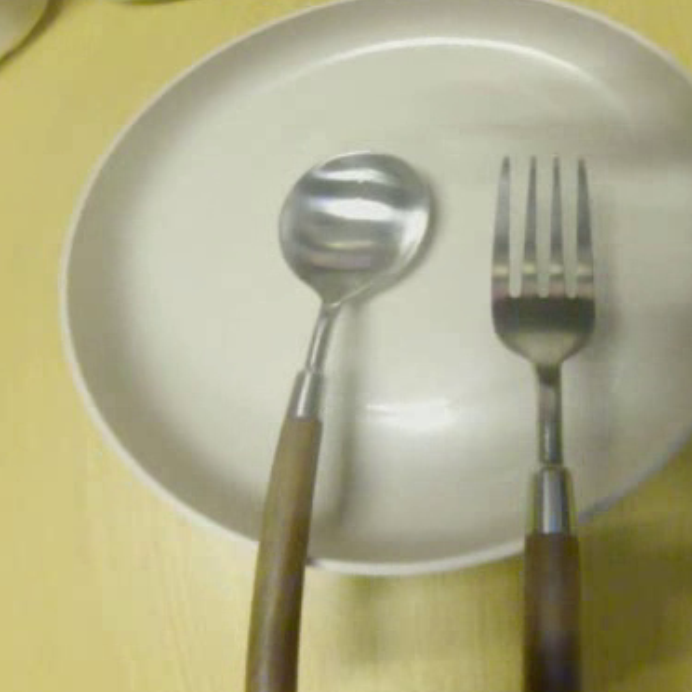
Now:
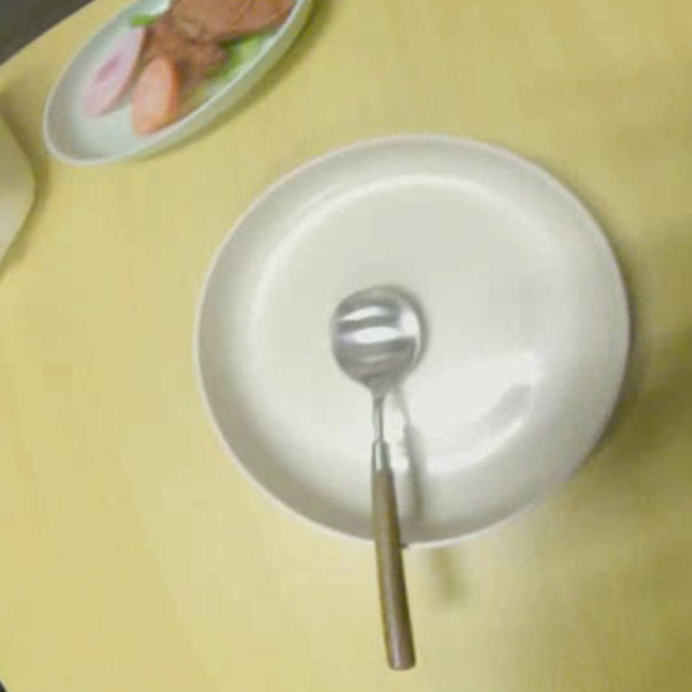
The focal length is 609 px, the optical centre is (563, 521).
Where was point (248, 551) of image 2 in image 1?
[66, 529]
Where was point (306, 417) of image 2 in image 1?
[205, 325]
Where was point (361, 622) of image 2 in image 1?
[210, 673]
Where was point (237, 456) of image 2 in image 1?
[82, 357]
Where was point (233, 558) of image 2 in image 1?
[44, 536]
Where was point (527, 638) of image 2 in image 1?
out of view
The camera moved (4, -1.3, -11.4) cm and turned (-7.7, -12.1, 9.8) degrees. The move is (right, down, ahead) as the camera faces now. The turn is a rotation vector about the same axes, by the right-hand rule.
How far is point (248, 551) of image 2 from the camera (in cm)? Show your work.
Match in image 1: (66, 529)
Lens distortion: too large to triangulate
Estimated depth: about 30.9 cm
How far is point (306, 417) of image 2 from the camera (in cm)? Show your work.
Match in image 1: (205, 325)
Lens distortion: too large to triangulate
Estimated depth: about 27.6 cm
